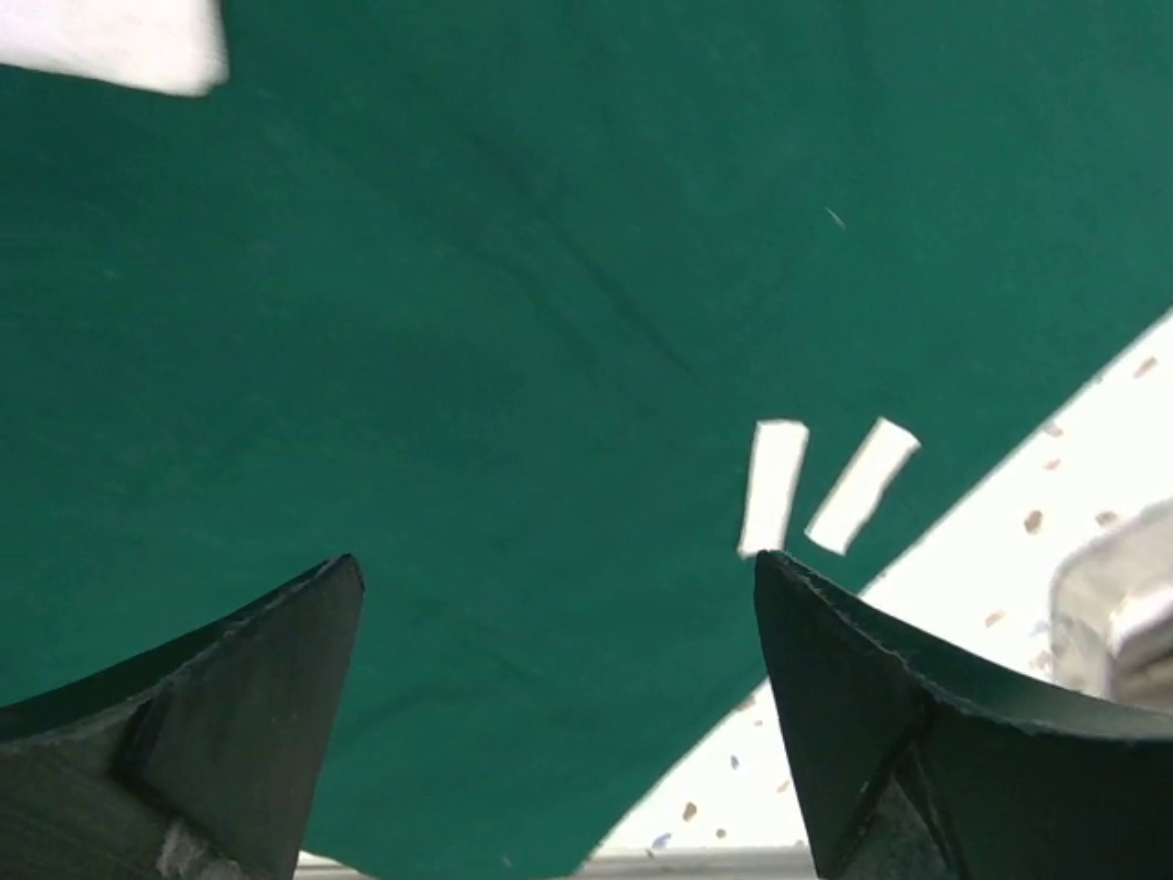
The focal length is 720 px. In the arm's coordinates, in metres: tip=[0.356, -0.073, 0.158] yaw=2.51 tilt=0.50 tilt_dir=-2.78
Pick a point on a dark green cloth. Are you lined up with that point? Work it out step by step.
Dark green cloth: pixel (449, 301)
Spot straight below the gripper: (466, 359)
Offset right in the image ≈ -0.004 m
Offset up in the image ≈ 0.023 m
Image right, in the arm's axes = (cos(yaw), sin(yaw)) = (cos(2.51), sin(2.51)) = (-0.807, 0.590)
Image up, in the arm's axes = (-sin(yaw), cos(yaw)) = (-0.590, -0.807)
Move = offset right × image right + offset up × image up = -0.004 × (-0.807, 0.590) + 0.023 × (-0.590, -0.807) = (-0.010, -0.021) m
Goal = tip + move = (0.356, -0.073) + (-0.010, -0.021) = (0.346, -0.094) m
Length of the move = √((-0.010)² + (-0.021)²) = 0.023 m
Lined up (within 0.02 m)? 0.023 ≥ 0.02, so no
